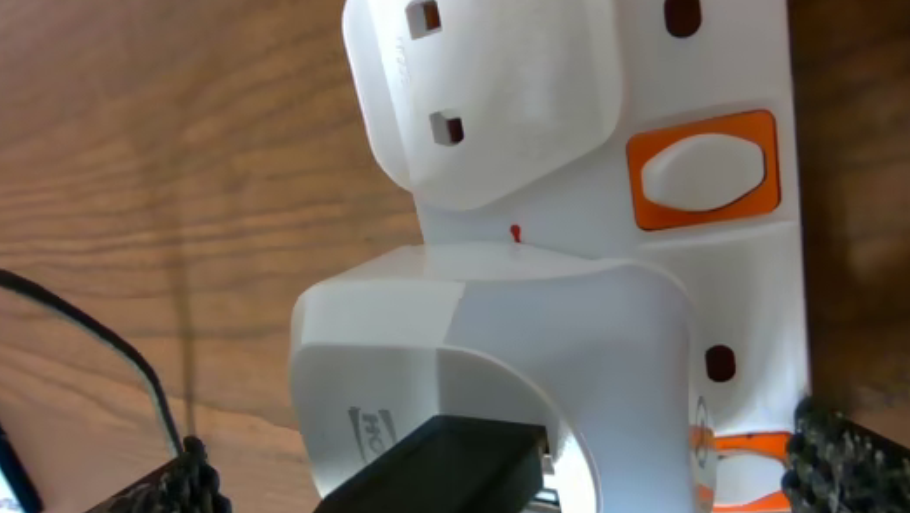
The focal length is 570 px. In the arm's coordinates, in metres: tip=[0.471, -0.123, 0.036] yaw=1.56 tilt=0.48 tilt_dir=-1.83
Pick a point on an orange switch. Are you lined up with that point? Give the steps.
Orange switch: at (748, 470)
Spot straight below the gripper: (574, 366)
Offset right in the picture ≈ 0.040 m
Offset up in the picture ≈ -0.001 m
Picture right, in the arm's axes = (cos(yaw), sin(yaw)) = (cos(1.56), sin(1.56)) = (0.011, 1.000)
Picture up, in the arm's axes = (-sin(yaw), cos(yaw)) = (-1.000, 0.011)
Move = offset right * picture right + offset up * picture up = 0.040 * (0.011, 1.000) + (-0.001) * (-1.000, 0.011) = (0.001, 0.040) m
Goal = tip + move = (0.471, -0.123) + (0.001, 0.040) = (0.472, -0.083) m
Distance to move = sqrt(0.001^2 + 0.040^2) = 0.040 m
Lined up (within 0.02 m)? 0.040 >= 0.02, so no
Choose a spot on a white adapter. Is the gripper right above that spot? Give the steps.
White adapter: at (490, 398)
Spot straight below the gripper: (574, 366)
Offset right in the picture ≈ 0.008 m, ignoring height (the point only appears left of the landing spot because of the viewpoint)
Offset up in the picture ≈ 0.025 m, ignoring height (the point only appears below the landing spot because of the viewpoint)
Picture right, in the arm's axes = (cos(yaw), sin(yaw)) = (cos(1.56), sin(1.56)) = (0.011, 1.000)
Picture up, in the arm's axes = (-sin(yaw), cos(yaw)) = (-1.000, 0.011)
Move = offset right * picture right + offset up * picture up = 0.008 * (0.011, 1.000) + 0.025 * (-1.000, 0.011) = (-0.025, 0.008) m
Goal = tip + move = (0.471, -0.123) + (-0.025, 0.008) = (0.446, -0.115) m
Distance to move = sqrt((-0.025)^2 + 0.008^2) = 0.026 m
Lined up (within 0.02 m)? 0.026 >= 0.02, so no
